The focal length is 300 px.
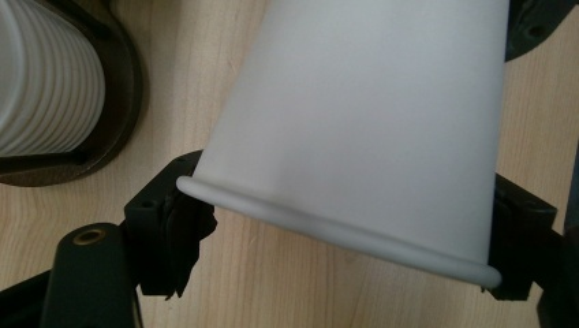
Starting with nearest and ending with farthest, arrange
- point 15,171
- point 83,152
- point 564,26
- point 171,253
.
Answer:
point 171,253 → point 15,171 → point 83,152 → point 564,26

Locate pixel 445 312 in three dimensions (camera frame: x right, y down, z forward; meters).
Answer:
(0.093, 0.088, 0.173)

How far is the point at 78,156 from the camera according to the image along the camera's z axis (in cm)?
14.5

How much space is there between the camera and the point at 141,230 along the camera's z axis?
0.220ft

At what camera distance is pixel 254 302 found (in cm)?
16.8

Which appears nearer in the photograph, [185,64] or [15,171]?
[15,171]

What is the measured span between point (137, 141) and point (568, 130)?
248mm

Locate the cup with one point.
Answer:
(355, 116)

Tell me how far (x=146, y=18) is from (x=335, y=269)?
0.573 ft

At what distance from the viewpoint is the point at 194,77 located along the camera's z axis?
16.2 centimetres

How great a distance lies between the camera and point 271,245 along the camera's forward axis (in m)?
0.167

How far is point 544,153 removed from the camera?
17.2 cm

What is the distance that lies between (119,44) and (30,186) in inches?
3.42

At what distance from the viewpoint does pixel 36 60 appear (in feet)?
0.349

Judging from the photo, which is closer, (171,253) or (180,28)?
(171,253)

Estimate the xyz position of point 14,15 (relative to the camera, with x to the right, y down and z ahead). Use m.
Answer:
(-0.094, -0.051, 0.101)

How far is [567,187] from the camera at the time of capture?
0.173 m

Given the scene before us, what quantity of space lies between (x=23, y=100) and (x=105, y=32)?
59mm
